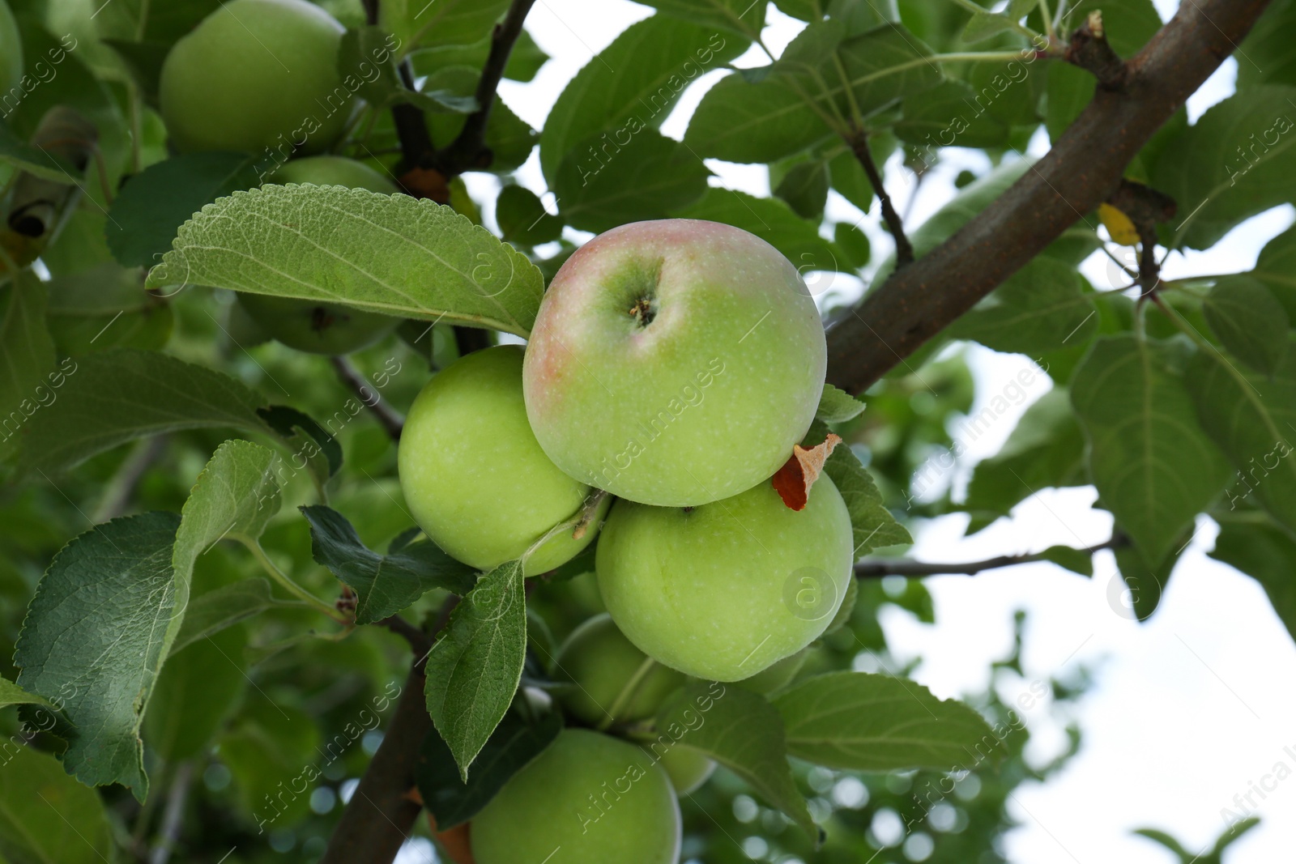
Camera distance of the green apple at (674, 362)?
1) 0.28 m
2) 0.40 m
1) 0.28 m
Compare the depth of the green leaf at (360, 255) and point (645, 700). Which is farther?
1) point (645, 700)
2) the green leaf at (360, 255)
1) point (645, 700)
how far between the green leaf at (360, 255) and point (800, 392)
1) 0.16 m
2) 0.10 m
2) 0.10 m
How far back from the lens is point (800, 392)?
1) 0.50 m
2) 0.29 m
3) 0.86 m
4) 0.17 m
2) 0.29 m
